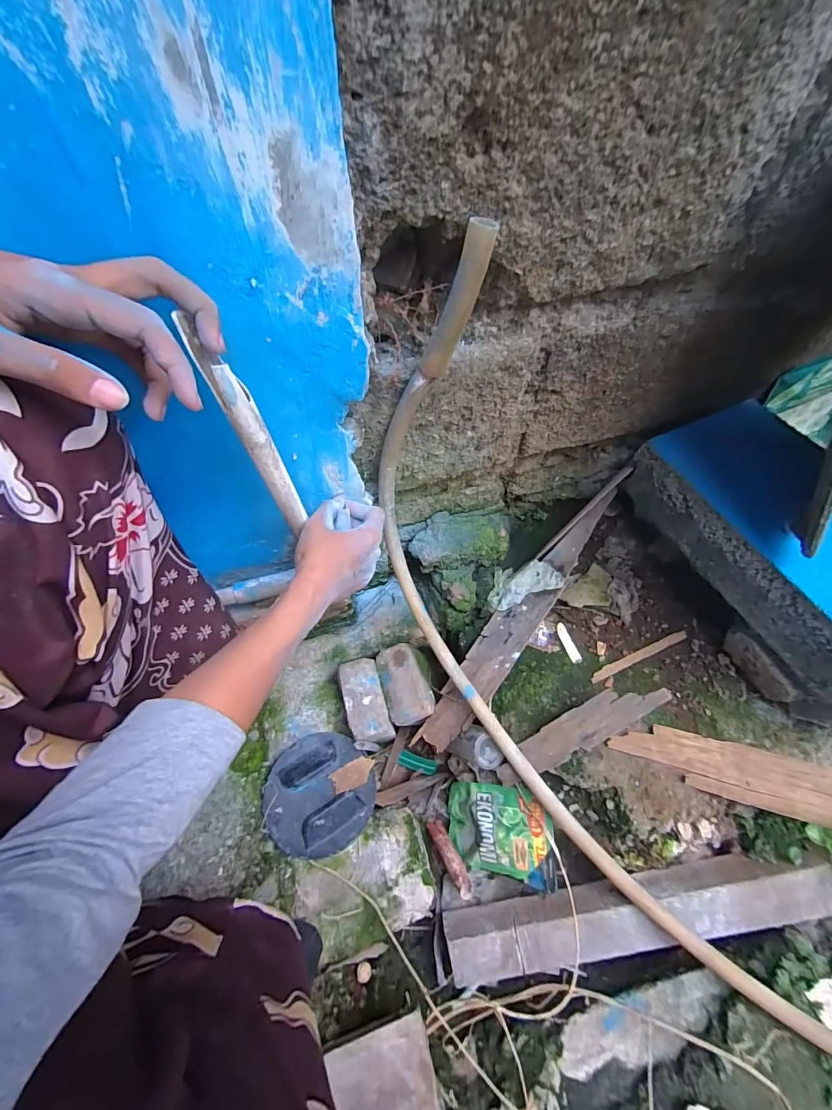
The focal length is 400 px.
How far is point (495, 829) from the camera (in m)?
0.519
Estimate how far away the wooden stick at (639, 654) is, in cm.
56.3
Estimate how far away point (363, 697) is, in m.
0.560
